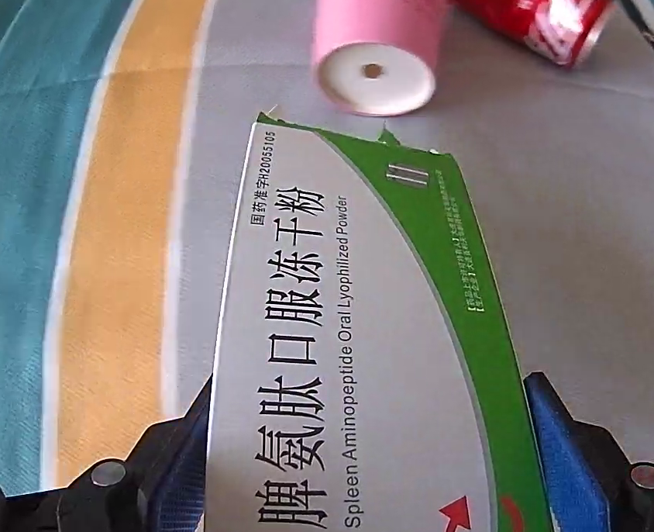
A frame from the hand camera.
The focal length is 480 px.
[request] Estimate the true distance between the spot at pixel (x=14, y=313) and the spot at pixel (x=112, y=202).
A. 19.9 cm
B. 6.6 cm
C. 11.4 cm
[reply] B
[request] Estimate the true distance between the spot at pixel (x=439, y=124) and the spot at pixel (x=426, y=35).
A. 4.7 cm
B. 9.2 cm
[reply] A
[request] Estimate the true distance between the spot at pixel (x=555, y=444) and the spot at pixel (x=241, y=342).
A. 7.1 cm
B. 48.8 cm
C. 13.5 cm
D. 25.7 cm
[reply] A
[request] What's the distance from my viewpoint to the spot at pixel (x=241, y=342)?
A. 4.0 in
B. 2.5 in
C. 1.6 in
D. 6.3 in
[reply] A
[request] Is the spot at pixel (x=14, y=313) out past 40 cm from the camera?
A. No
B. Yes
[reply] A
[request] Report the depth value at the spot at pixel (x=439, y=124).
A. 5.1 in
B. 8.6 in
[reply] B
